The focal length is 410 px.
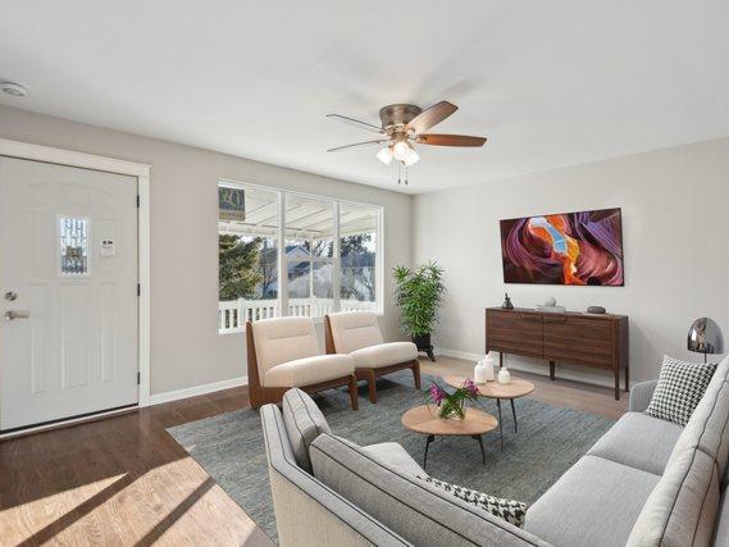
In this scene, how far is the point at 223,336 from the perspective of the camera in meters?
4.44

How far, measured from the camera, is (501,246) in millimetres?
5551

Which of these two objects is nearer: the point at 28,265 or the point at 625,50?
the point at 625,50

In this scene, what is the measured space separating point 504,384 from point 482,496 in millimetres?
2243

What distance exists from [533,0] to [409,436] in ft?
9.29

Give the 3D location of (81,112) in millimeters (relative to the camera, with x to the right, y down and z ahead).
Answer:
(-2250, -1282, 3233)

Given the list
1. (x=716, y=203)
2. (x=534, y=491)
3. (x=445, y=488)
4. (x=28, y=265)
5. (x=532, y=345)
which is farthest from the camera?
(x=532, y=345)

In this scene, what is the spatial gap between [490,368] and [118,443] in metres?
2.88

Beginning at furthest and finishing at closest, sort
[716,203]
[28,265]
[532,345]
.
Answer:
[532,345] → [716,203] → [28,265]

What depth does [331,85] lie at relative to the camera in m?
2.79

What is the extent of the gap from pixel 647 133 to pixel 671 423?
8.78ft

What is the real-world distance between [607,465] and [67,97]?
13.3 ft

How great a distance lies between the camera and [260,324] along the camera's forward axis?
3.89 metres

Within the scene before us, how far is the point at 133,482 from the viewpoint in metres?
2.46

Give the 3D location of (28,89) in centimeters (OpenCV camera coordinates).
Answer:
(-234, -128, 283)

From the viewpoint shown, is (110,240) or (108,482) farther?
(110,240)

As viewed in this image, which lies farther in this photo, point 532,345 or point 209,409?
point 532,345

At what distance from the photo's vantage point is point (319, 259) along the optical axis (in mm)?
5496

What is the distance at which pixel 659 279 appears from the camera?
4.31 metres

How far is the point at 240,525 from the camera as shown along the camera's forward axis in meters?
2.06

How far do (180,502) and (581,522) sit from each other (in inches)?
78.4

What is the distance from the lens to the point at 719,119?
3452 mm

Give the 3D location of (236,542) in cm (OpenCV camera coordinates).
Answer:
(-61, 127, 194)
